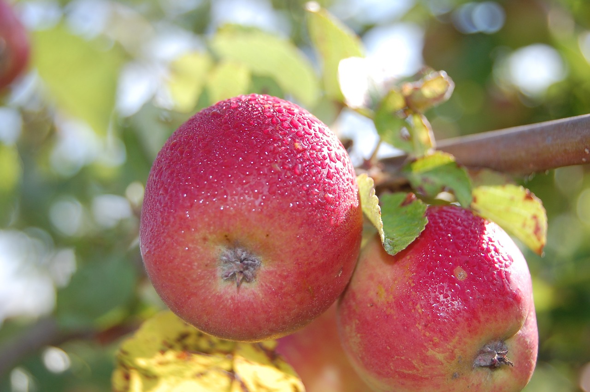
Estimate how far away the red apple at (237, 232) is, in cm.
37.7
